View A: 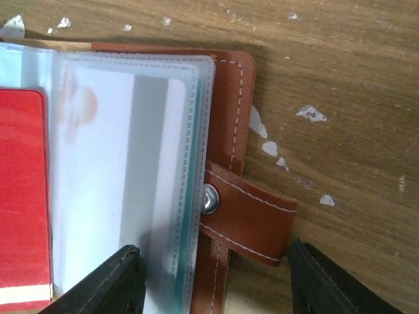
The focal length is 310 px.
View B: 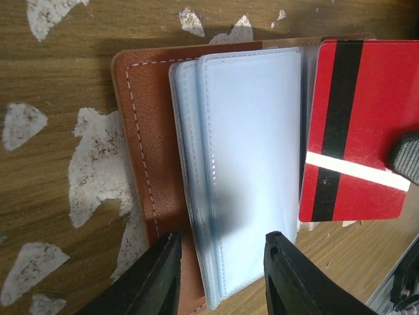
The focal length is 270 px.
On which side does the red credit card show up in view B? right
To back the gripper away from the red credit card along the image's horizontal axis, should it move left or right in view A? right
